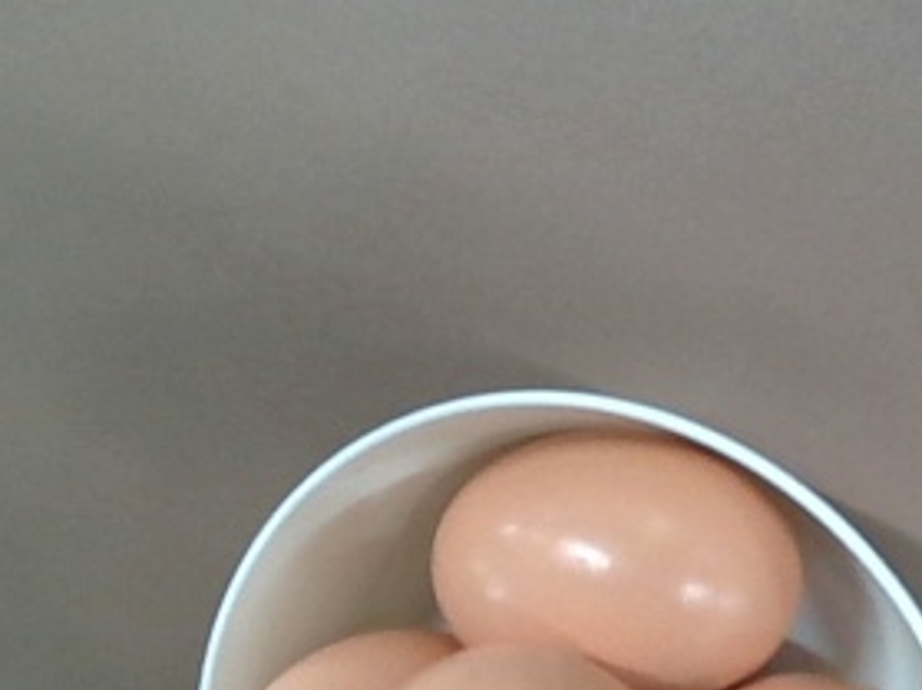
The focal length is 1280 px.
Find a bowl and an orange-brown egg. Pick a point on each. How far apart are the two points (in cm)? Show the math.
Bowl: at (338, 566), depth ≈ 20.3 cm
Orange-brown egg: at (626, 549), depth ≈ 17.8 cm
Offset in the image plane ≈ 4.6 cm
Depth offset = 20.3 − 17.8 = 2.5 cm
Distance = √(offset in the image plane² + depth offset²) = √(4.6² + 2.5²) = 5.2 cm
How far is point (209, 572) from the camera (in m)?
0.250
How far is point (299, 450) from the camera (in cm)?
24.0
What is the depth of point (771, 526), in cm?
18.2
